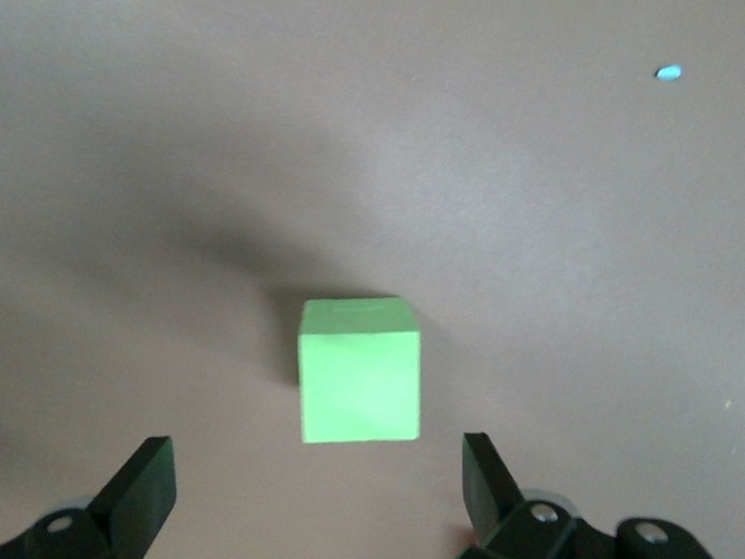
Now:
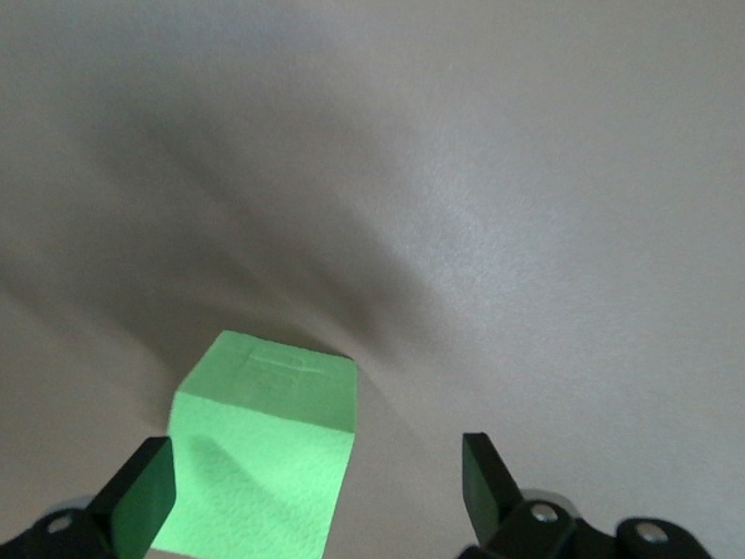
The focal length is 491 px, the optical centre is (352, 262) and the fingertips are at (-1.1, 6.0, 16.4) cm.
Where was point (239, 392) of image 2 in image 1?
[338, 327]
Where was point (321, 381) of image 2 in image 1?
[385, 312]
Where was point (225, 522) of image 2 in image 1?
[350, 413]
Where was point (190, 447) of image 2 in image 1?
[320, 365]
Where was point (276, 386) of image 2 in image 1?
[358, 320]
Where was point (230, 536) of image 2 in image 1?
[355, 422]
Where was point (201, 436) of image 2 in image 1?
[326, 356]
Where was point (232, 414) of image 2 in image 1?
[338, 339]
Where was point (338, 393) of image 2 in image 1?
[398, 316]
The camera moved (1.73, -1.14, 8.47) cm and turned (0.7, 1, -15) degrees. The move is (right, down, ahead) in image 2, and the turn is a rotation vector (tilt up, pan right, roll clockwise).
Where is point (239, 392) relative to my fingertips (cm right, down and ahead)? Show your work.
Same point in image 1: (338, 327)
Lens distortion: small
Without the rotation = (338, 327) rotated by (-0.7, -1, 15) degrees = (312, 326)
Parallax in x = 312 - 239 = 73 px
Pixels from centre = 312 - 352 = -40 px
Depth = (focal length * move right - pixels from centre * move ahead) / parallax = (491 * 1.73 - (-40) * 8.47) / 73 = (849.43 - (-338.8)) / 73 = 1188.23 / 73 = 16.3 cm
Right of the camera = (x - centre x) * depth / focal length = (239 - 352) * 16.3 / 491 = -3.8 cm
Down from the camera = (y - centre y) * depth / focal length = (392 - 262) * 16.3 / 491 = 4.3 cm
Offset = (right, down, depth) - fingertips = (-3.8, 4.3, 16.3) - (-1.1, 6.0, 16.4) = (-2.7, -1.7, -0.1) cm
Would closing now pinch that exact spot? maybe
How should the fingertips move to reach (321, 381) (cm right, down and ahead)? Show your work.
Same point in image 1: (385, 312)
Lens distortion: small
Without the rotation = (385, 312) rotated by (-0.7, -1, 15) degrees = (362, 324)
Parallax in y = 324 - 381 = -57 px
Pixels from centre = 324 - 262 = 62 px
Depth = (focal length * move down - pixels from centre * move ahead) / parallax = (491 * (-1.14) - 62 * 8.47) / (-57) = (-559.74 - 525.14) / (-57) = -1084.88 / (-57) = 19.0 cm
Right of the camera = (x - centre x) * depth / focal length = (321 - 352) * 19.0 / 491 = -1.2 cm
Down from the camera = (y - centre y) * depth / focal length = (381 - 262) * 19.0 / 491 = 4.6 cm
Offset = (right, down, depth) - fingertips = (-1.2, 4.6, 19.0) - (-1.1, 6.0, 16.4) = (-0.1, -1.4, 2.6) cm
Would closing now pinch that exact spot? no
